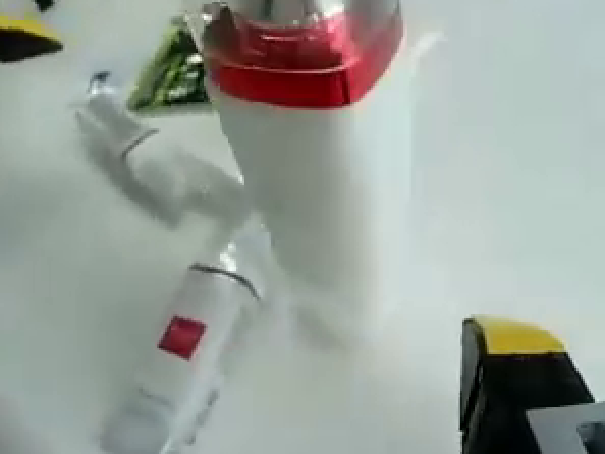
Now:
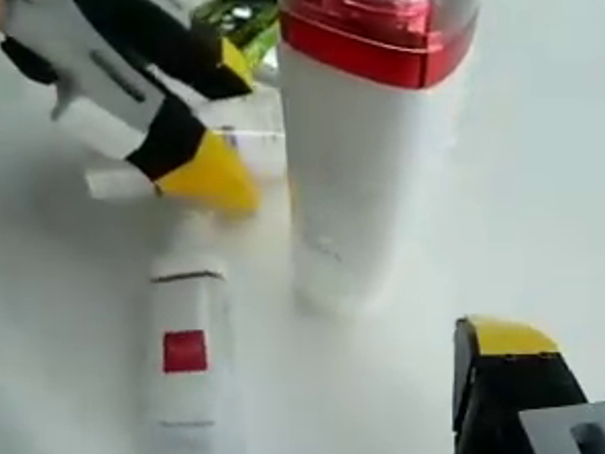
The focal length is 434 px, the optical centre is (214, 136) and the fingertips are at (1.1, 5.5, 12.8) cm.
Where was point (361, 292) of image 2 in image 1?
[356, 307]
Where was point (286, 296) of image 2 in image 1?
[291, 324]
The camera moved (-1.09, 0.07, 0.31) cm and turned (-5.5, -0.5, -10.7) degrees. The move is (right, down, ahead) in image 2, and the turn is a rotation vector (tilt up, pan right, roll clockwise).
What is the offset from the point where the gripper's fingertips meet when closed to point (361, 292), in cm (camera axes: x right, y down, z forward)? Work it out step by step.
Match in image 1: (356, 307)
Lens distortion: too large to triangulate
Depth by eye ≈ 13.8 cm
Right of the camera ≈ 5.1 cm
Down from the camera ≈ 5.4 cm
From the fingertips = (right, down, depth) - fingertips = (5.1, 5.4, 13.8) - (1.1, 5.5, 12.8) = (4.0, -0.1, 1.0) cm
Between the fingers? maybe
